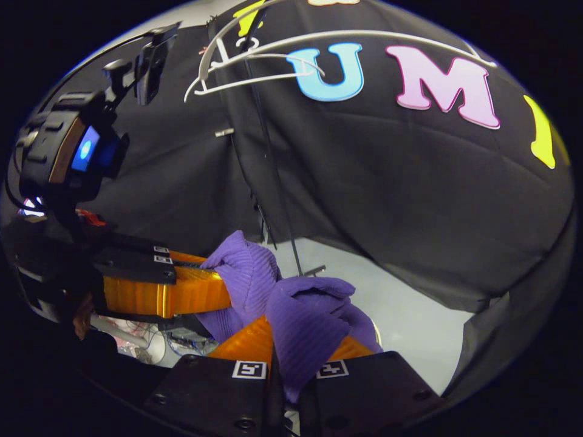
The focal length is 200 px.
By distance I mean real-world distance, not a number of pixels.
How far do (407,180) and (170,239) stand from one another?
1.35m

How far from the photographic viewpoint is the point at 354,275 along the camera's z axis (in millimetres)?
1050

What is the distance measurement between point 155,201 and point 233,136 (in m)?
0.61

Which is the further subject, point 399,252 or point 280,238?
point 280,238

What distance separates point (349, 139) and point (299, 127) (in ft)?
0.76

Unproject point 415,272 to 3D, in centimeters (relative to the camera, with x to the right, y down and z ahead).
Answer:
(62.5, 30.5, 80.2)

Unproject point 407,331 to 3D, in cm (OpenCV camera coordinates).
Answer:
(60.2, 64.7, 70.2)

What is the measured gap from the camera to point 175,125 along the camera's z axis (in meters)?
0.75

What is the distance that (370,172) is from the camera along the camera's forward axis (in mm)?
678

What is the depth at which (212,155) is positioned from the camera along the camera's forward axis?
3.091ft

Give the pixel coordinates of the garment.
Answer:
[304,321]

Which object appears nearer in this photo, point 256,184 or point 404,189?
point 404,189

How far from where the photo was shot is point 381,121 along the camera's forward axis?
0.52m

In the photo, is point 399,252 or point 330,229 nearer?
point 399,252

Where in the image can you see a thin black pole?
[290, 230]

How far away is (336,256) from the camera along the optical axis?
1191 millimetres

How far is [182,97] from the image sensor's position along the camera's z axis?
0.67 meters

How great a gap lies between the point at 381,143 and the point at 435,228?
16.54 inches

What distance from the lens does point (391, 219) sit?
0.74 meters
